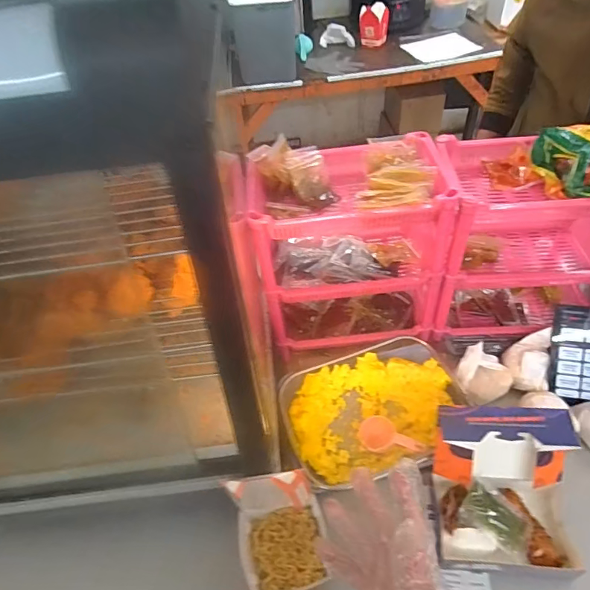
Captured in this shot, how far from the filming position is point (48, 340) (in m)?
0.570

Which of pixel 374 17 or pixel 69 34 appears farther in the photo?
pixel 374 17

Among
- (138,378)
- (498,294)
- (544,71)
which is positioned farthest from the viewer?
(544,71)

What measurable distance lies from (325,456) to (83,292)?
1.415 feet

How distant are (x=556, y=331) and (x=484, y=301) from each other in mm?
158

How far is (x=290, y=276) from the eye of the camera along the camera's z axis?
784 millimetres

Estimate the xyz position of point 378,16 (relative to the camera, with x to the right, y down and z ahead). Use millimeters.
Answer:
(387, -1300, 2026)

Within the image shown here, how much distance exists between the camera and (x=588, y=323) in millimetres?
738

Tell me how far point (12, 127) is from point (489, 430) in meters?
1.148

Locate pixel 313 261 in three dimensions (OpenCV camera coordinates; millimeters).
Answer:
(35, -61, 796)

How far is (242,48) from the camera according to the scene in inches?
72.46

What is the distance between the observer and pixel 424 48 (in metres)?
2.023

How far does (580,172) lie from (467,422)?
381 millimetres

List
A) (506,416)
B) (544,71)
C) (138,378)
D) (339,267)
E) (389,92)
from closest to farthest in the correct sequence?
(506,416), (138,378), (339,267), (544,71), (389,92)

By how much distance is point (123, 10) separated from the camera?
0.300 meters

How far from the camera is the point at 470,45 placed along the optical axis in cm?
199.9

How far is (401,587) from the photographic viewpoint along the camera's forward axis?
1.097 ft

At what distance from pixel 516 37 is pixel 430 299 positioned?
0.725 m

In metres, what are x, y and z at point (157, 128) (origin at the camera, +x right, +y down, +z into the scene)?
(-0.109, -0.132, 0.345)

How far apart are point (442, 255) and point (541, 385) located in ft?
0.963

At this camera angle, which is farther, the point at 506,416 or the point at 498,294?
the point at 498,294

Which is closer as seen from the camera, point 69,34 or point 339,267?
point 69,34

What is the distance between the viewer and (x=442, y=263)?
692mm
